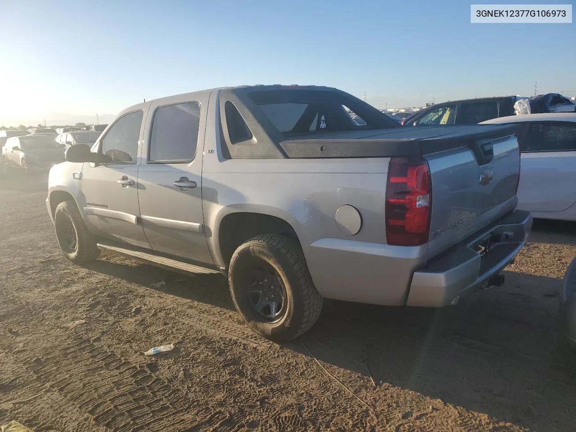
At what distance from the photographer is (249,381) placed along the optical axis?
2.95 meters

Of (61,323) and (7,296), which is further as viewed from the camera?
(7,296)

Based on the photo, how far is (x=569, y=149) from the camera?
5.56 metres

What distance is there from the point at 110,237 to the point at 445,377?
12.1 feet

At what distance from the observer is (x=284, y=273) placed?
10.3 ft

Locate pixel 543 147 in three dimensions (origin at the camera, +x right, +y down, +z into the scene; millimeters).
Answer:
(3197, -852, 5742)

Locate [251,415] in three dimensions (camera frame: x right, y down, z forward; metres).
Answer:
(-0.21, 1.14, 2.62)

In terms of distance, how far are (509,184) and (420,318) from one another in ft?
4.18

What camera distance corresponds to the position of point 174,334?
3684 millimetres

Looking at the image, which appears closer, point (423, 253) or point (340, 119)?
point (423, 253)

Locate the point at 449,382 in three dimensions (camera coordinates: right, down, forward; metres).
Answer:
(0.99, 1.02, 2.81)

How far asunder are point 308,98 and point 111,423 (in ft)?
10.1

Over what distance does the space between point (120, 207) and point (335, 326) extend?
2400 millimetres

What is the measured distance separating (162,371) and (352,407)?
131cm

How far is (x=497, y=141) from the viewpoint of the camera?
3.41 meters

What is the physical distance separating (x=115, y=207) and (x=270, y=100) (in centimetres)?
194

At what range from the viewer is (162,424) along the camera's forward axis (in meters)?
2.57

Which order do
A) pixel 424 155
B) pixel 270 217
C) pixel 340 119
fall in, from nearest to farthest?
pixel 424 155 → pixel 270 217 → pixel 340 119

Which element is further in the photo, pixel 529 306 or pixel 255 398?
pixel 529 306

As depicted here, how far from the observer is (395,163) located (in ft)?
8.52

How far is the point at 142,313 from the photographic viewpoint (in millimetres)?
4121

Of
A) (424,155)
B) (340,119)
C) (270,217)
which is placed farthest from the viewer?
(340,119)

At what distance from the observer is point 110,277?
5160 millimetres
